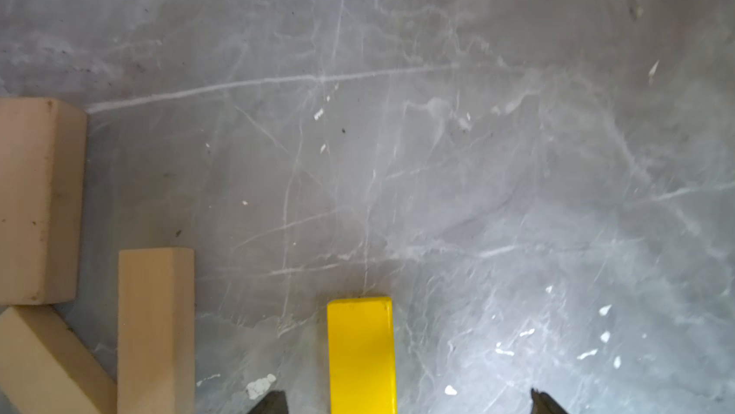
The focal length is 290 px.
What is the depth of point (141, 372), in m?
0.129
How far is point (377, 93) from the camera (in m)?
0.155
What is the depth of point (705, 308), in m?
0.154
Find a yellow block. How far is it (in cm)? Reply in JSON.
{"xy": [360, 319], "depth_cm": 13.3}
